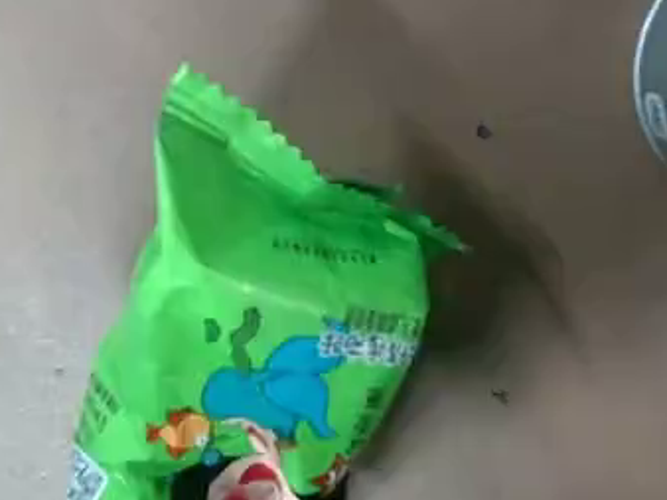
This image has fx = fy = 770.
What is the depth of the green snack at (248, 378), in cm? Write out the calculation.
Physical span ≈ 4.7 cm
Endpoints: (119, 318), (372, 435)
Span in the image = sqrt((372 - 119)^2 + (435 - 318)^2) = 279 px
Distance = focal length * physical span / span in the image = 770 * 4.7 / 279 = 13.0 cm
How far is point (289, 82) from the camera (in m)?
0.148
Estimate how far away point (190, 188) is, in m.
0.119
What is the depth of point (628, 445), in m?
0.166
